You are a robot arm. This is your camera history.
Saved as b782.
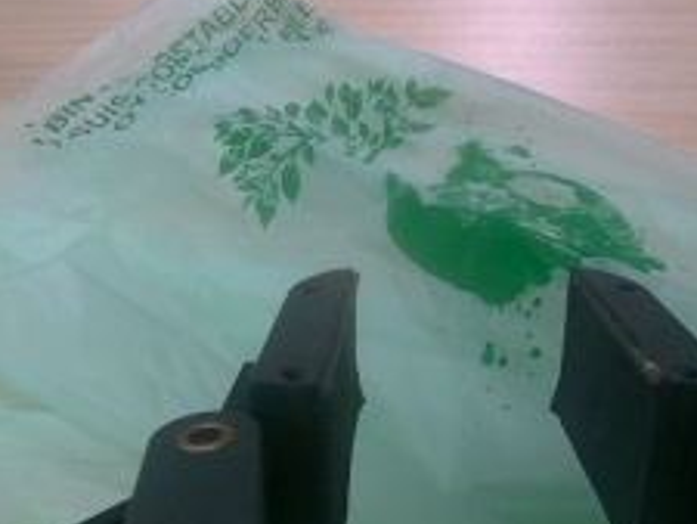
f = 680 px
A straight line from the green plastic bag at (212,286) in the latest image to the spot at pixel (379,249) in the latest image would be 0.045 metres long.
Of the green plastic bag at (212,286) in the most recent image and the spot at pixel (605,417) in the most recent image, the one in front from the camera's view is the spot at pixel (605,417) in the most recent image.
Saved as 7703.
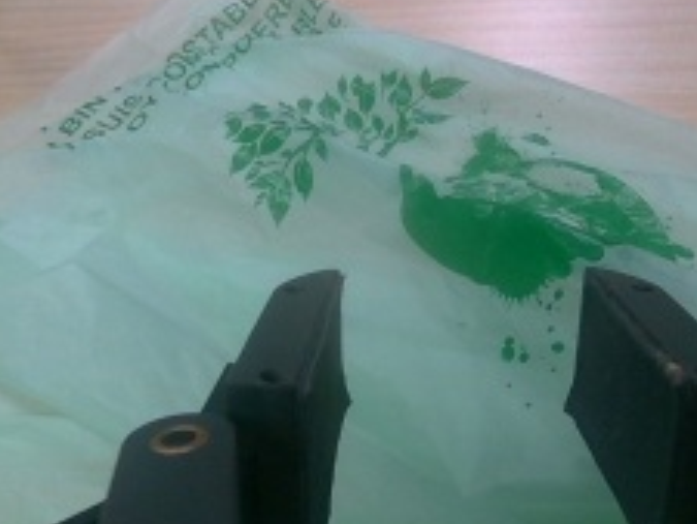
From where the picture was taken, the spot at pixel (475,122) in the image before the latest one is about 0.204 metres away.
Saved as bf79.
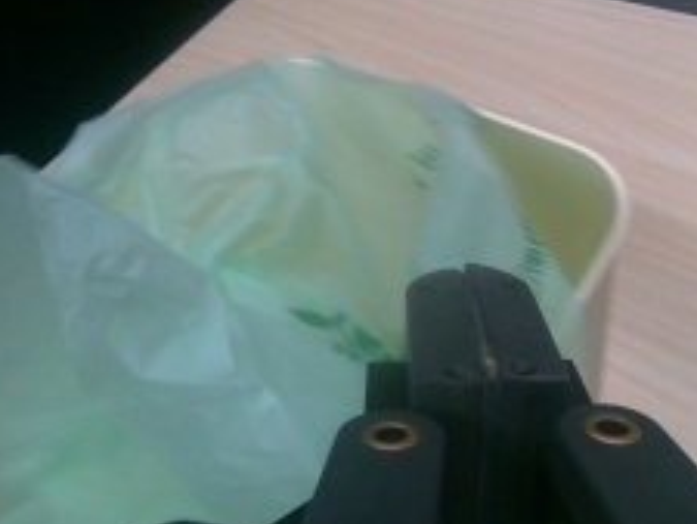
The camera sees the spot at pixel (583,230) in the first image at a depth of 0.161 metres.
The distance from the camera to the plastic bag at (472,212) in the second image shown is 0.151 metres.
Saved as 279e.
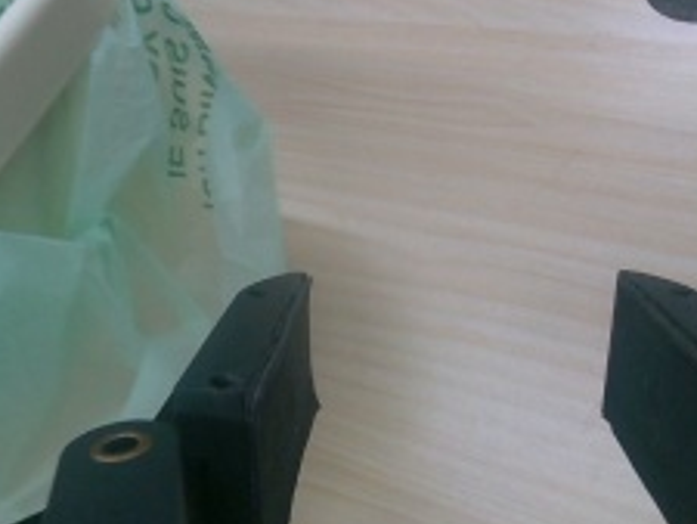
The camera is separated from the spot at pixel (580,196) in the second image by 0.163 metres.
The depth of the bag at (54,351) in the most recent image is 0.141 metres.
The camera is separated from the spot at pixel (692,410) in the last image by 0.076 metres.
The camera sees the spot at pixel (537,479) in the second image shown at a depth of 0.104 metres.
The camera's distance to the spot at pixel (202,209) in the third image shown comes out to 0.213 metres.
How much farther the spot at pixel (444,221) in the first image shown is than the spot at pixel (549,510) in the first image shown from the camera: 0.061 metres.
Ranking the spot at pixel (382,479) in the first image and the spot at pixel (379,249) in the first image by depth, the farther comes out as the spot at pixel (379,249) in the first image.
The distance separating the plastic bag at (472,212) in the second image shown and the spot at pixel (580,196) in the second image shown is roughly 0.032 metres.
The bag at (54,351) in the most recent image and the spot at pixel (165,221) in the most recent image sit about 0.045 metres from each other.
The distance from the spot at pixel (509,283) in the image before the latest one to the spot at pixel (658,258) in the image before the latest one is 0.235 metres.
